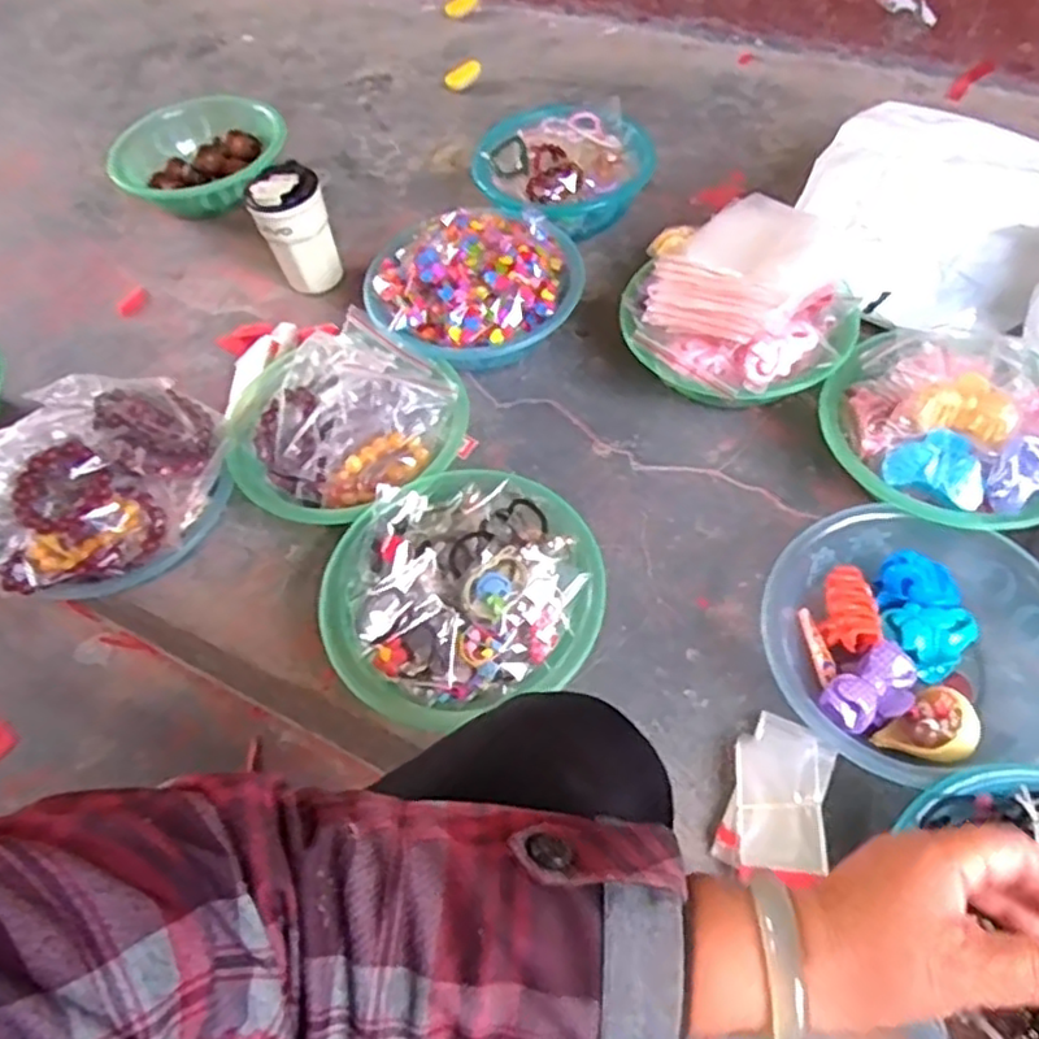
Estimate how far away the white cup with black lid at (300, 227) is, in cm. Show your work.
Endpoints: (273, 165), (312, 295)
True span ≈ 16.5 cm
Apparent span = √((312 − 273)² + (295 − 165)²) = 136 px
Focal length ≈ 800 px
Depth = focal length × true span / apparent span = 800 × 16.5 / 136 = 97.1 cm
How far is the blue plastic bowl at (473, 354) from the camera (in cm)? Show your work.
Endpoints: (361, 294), (583, 294)
True span ≈ 25.1 cm
Apparent span = 583 − 361 = 222 px
Depth = focal length × true span / apparent span = 800 × 25.1 / 222 = 90.5 cm
